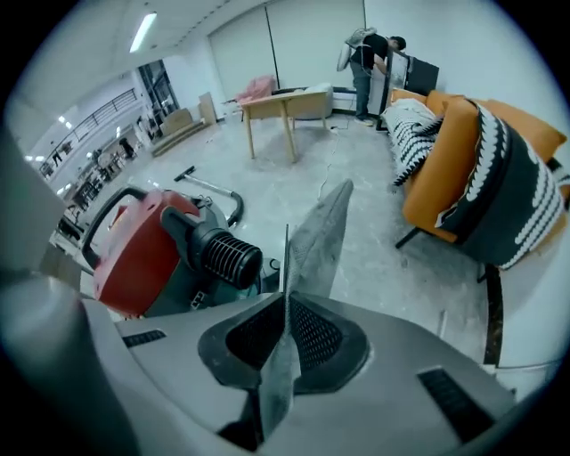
Input: Please tell me the depth of the spot at (x=361, y=297) as seen from the camera.
Output: roughly 404 mm
Input: i need the depth for the spot at (x=243, y=133)
Output: roughly 1738 mm
Input: For this image, is the spot at (x=355, y=242) less than 300 mm away from the camera?
Output: no
Input: does the spot at (x=378, y=278) sit closer to the lens than the spot at (x=312, y=177) does
Output: yes
